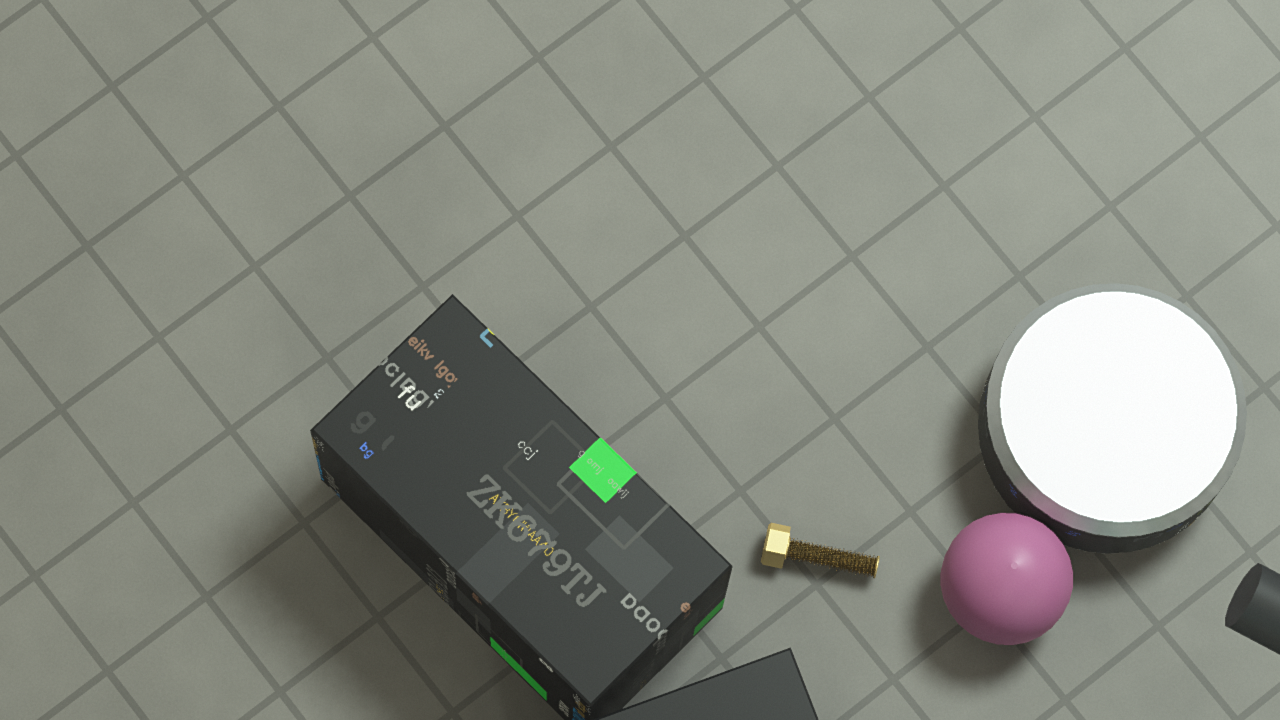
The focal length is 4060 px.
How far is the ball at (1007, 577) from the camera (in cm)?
130.2
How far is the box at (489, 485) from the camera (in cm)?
131.8
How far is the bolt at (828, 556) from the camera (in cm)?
133.0
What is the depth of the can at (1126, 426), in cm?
131.7
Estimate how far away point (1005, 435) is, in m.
1.313
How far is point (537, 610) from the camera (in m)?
1.258
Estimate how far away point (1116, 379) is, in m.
1.319
